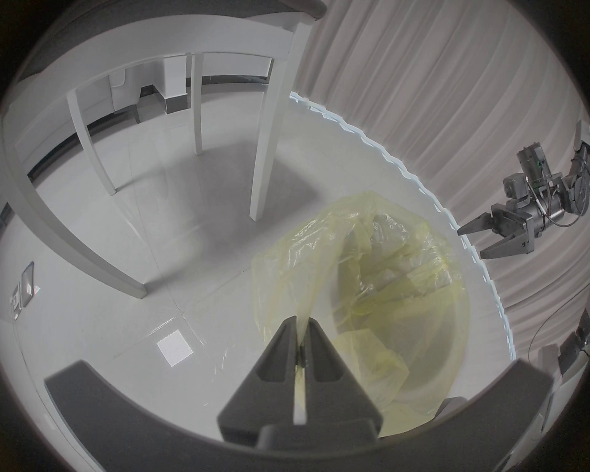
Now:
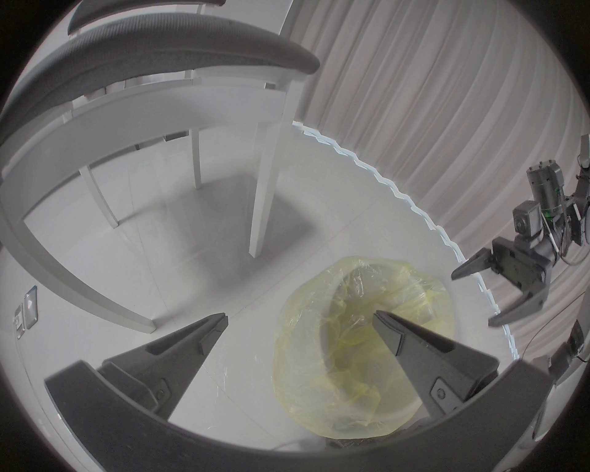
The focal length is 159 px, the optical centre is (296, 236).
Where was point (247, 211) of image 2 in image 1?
[248, 177]
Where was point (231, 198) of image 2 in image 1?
[232, 165]
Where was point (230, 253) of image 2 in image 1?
[229, 217]
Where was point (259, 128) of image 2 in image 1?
[263, 102]
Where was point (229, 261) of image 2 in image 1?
[228, 225]
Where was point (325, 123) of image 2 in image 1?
[331, 100]
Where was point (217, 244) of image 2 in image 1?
[216, 207]
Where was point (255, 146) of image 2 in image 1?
[259, 118]
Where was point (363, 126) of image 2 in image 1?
[371, 103]
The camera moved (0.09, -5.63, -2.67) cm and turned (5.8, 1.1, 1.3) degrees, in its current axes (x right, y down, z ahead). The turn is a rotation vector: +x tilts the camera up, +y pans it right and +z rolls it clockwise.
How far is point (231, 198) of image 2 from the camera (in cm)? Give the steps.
In image 1: (232, 165)
Lens distortion: too large to triangulate
Depth by eye ≈ 55.9 cm
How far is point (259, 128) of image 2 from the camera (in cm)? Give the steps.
In image 1: (263, 102)
Lens distortion: too large to triangulate
Depth by eye ≈ 113.2 cm
